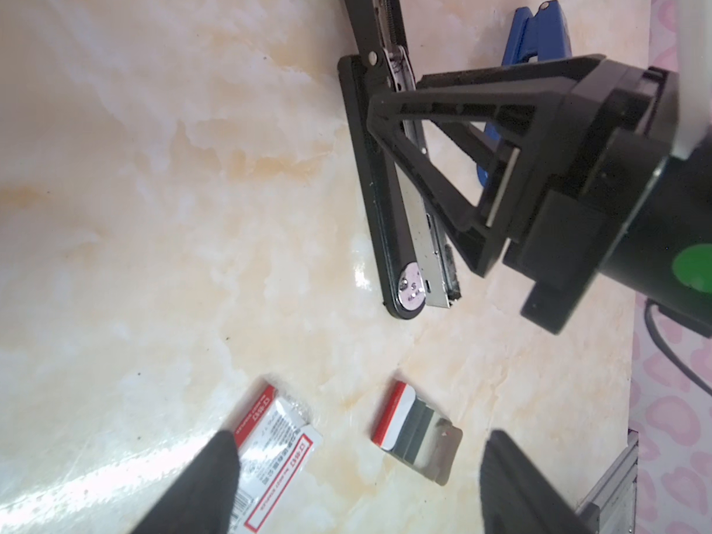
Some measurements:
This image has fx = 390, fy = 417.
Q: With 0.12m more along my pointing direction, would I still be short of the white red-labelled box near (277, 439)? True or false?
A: false
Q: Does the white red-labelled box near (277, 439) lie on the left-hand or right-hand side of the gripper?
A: left
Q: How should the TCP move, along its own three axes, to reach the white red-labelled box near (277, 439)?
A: left: 0.037m, down: 0.078m, forward: 0.063m
